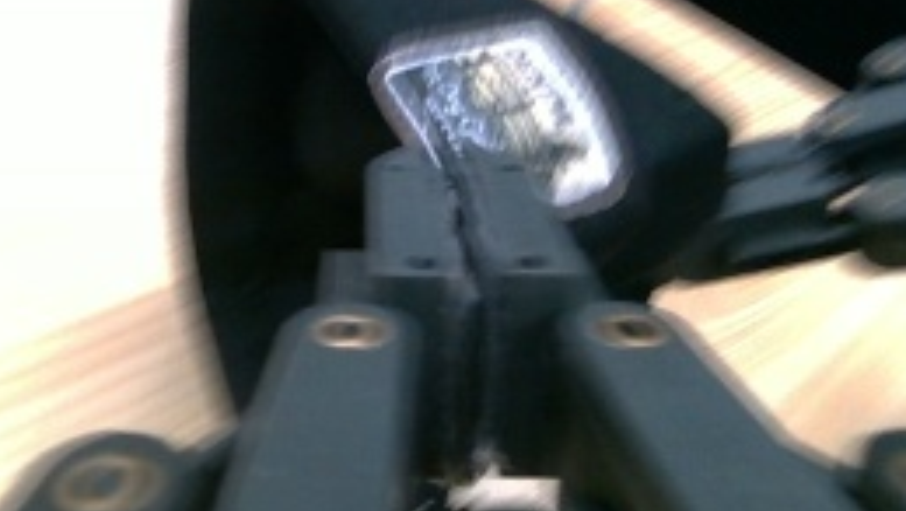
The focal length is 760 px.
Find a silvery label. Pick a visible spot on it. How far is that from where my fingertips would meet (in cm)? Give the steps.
Where the fingertips would meet: pixel (432, 218), depth ≈ 11.4 cm
Silvery label: pixel (494, 106), depth ≈ 13.4 cm
Ahead = object depth − fingertip depth = 13.4 − 11.4 = 2.0 cm
Right of the fingertips ≈ 1.3 cm
Down from the fingertips ≈ -1.8 cm
Total distance = √(ahead² + right² + down²) = √(2.0² + 1.3² + (-1.8)²) = 3.0 cm
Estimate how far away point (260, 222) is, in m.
0.249
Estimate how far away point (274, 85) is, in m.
0.233
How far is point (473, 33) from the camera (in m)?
0.149
